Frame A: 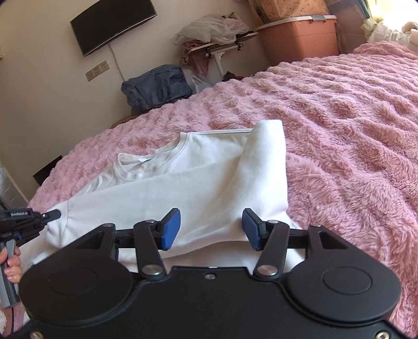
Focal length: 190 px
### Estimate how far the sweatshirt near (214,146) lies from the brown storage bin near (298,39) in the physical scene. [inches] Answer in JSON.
{"answer_in": 41.6}

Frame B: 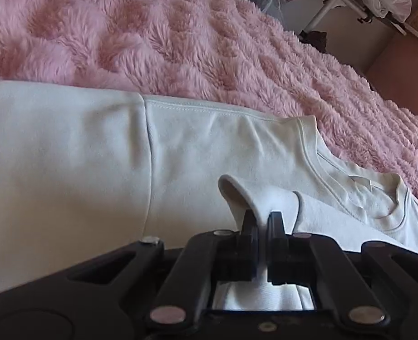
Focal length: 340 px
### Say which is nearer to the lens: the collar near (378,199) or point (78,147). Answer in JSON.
{"answer": "point (78,147)"}

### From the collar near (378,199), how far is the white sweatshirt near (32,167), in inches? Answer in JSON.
{"answer_in": 13.3}

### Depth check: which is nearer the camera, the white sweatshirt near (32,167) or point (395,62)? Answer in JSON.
{"answer": "white sweatshirt near (32,167)"}

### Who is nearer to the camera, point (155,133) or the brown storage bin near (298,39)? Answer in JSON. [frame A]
{"answer": "point (155,133)"}

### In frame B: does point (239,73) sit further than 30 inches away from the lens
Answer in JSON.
{"answer": false}

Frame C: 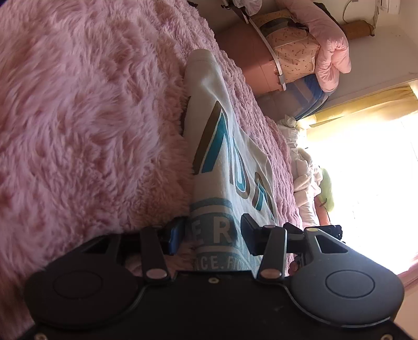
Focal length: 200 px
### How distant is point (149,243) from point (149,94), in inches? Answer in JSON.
{"answer_in": 4.5}

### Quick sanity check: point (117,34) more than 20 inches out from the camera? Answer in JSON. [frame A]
{"answer": true}

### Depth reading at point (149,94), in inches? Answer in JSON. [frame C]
{"answer_in": 5.5}

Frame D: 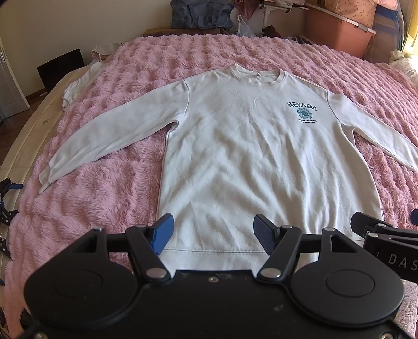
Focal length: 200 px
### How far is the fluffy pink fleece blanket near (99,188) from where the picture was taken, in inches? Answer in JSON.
{"answer_in": 14.1}

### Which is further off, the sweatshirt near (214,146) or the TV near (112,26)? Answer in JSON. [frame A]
{"answer": "TV"}

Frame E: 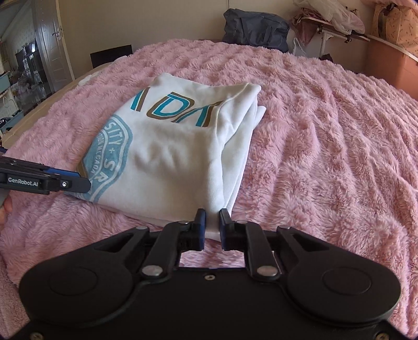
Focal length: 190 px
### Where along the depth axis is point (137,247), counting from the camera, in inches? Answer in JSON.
{"answer_in": 2.8}

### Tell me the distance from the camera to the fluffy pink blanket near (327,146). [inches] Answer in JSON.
{"answer_in": 11.4}

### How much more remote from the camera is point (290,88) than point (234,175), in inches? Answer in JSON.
{"answer_in": 9.3}

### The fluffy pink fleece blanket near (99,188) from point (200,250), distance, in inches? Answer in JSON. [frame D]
{"answer_in": 9.7}

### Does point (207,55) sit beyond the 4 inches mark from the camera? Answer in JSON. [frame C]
{"answer": true}

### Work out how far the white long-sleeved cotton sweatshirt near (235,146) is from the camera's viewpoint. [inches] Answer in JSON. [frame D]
{"answer_in": 16.7}

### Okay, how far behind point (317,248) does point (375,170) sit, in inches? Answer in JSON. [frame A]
{"answer_in": 5.0}

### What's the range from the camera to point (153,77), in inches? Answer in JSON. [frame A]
{"answer_in": 52.9}

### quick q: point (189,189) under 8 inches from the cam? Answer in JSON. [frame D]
{"answer": false}

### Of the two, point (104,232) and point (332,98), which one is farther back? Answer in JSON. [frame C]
{"answer": "point (332,98)"}

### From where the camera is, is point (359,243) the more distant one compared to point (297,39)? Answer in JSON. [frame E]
{"answer": false}

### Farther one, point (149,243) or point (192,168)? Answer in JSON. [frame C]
{"answer": "point (192,168)"}

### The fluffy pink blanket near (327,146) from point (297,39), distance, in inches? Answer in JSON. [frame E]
{"answer_in": 58.6}

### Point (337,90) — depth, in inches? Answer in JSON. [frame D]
{"answer_in": 22.4}

